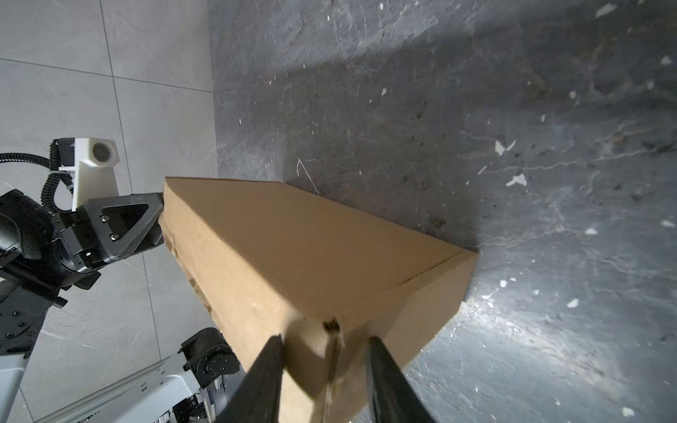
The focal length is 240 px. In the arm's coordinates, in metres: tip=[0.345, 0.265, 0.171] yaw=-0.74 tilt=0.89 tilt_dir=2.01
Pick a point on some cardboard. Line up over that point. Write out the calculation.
Cardboard: at (297, 266)
Where the gripper would land: (320, 348)
Offset right in the image ≈ -0.029 m
Offset up in the image ≈ 0.021 m
Image right, in the arm's axes = (cos(yaw), sin(yaw)) = (cos(-0.74), sin(-0.74)) = (0.738, -0.674)
Image up, in the arm's axes = (-sin(yaw), cos(yaw)) = (0.674, 0.738)
Move = offset right × image right + offset up × image up = -0.029 × (0.738, -0.674) + 0.021 × (0.674, 0.738) = (-0.007, 0.035) m
New position = tip + move = (0.345, 0.265) + (-0.007, 0.035) = (0.338, 0.300) m
Distance to move = √((-0.007)² + 0.035²) = 0.036 m
Lined up before moving (within 0.02 m)? 0.036 ≥ 0.02, so no
